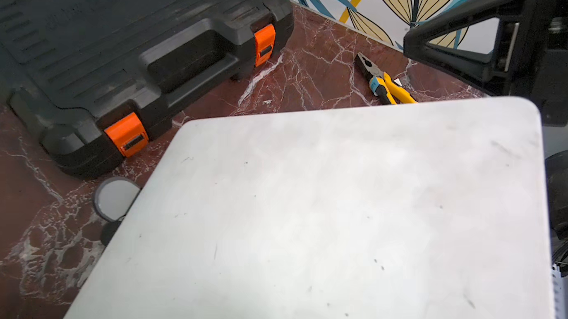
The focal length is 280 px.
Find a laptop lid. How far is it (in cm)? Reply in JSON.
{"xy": [338, 215], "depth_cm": 12.9}
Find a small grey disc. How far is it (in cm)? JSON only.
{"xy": [114, 197], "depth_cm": 18.8}
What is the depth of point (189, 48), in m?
0.368
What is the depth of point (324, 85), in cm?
46.4
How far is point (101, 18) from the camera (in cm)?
34.3
